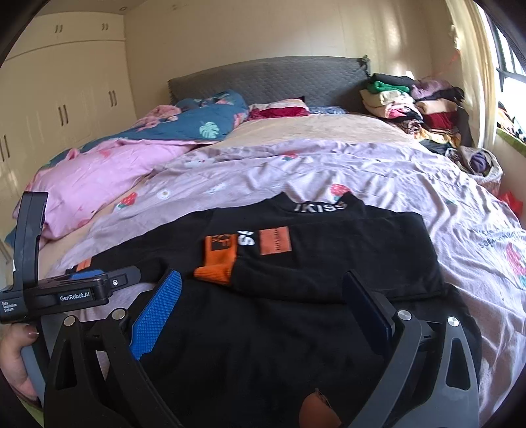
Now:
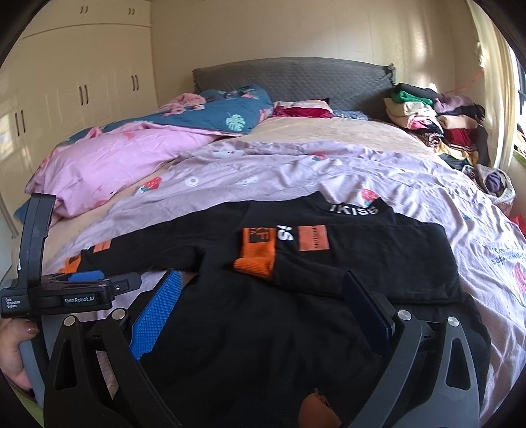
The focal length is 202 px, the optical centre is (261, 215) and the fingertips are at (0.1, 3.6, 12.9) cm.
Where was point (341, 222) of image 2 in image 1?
[305, 221]
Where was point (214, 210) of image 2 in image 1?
[181, 221]
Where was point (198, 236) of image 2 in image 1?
[165, 248]
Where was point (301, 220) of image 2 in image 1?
[265, 223]
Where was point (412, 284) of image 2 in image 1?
[383, 280]
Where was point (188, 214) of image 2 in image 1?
[157, 227]
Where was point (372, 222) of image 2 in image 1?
[340, 218]
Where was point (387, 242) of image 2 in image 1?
[355, 237]
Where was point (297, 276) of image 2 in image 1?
[254, 281]
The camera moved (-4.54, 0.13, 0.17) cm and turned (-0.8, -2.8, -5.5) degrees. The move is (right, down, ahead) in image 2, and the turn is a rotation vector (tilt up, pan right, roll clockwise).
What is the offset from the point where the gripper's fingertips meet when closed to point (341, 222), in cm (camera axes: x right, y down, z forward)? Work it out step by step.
In image 1: (305, 221)
Lens distortion: too large to triangulate
Depth ≈ 30.5 cm
Right of the camera ≈ 12.7 cm
Down from the camera ≈ 1.0 cm
Offset = (right, down, depth) - fingertips = (12.7, 1.0, 30.5) - (0.1, 3.6, 12.9) = (12.6, -2.6, 17.6) cm
Would closing now pinch that exact spot? no
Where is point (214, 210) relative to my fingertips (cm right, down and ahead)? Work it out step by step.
In image 1: (181, 221)
Lens distortion: too large to triangulate
Depth ≈ 34.8 cm
Right of the camera = (x - centre x) · depth / focal length = (214 - 261) · 34.8 / 202 = -8.1 cm
Down from the camera = (y - centre y) · depth / focal length = (210 - 215) · 34.8 / 202 = -0.9 cm
Offset = (right, down, depth) - fingertips = (-8.1, -0.9, 34.8) - (0.1, 3.6, 12.9) = (-8.2, -4.5, 21.9) cm
Would closing now pinch that exact spot? no
